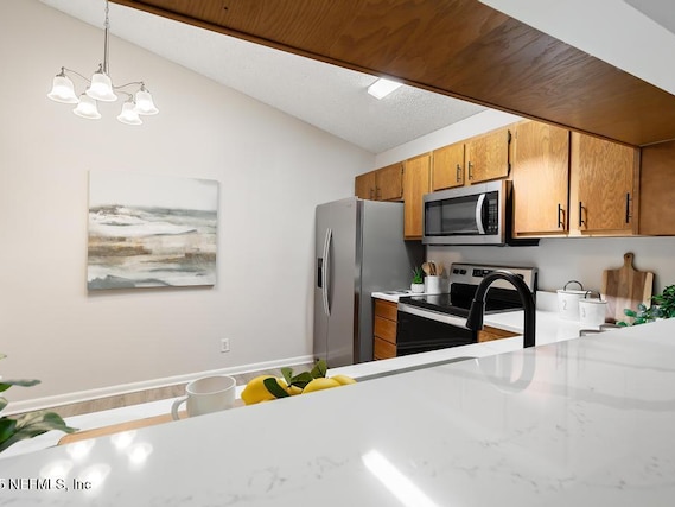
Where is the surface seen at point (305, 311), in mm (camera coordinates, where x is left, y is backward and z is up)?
(354, -3826, -645)

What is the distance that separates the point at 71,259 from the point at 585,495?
139 inches

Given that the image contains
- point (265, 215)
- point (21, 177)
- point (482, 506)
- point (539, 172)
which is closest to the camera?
point (482, 506)

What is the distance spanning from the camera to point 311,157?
150 inches

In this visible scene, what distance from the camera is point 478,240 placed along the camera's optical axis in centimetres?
250

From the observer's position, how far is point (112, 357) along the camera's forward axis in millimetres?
3006

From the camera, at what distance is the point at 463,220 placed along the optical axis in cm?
264

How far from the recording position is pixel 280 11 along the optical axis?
27.6 inches

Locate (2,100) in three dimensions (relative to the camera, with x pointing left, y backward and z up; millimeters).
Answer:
(2528, -2616, 1158)

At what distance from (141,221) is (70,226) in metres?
0.52

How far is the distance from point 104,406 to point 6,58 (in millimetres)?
2803

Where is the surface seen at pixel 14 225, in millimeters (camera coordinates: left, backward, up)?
(2513, -2696, 223)

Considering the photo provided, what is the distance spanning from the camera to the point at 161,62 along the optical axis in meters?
3.14

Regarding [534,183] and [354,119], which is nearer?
[534,183]

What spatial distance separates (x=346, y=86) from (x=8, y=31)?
261 cm

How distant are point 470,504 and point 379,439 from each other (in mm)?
113

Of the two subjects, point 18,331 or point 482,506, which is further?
point 18,331

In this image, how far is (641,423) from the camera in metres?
0.44

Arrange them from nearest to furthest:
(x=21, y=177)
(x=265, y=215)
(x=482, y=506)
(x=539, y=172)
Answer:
(x=482, y=506) < (x=539, y=172) < (x=21, y=177) < (x=265, y=215)

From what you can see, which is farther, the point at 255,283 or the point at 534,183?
the point at 255,283

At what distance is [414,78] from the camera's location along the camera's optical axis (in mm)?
1010

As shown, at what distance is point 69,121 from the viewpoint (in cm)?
284

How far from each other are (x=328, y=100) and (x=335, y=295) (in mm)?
1828
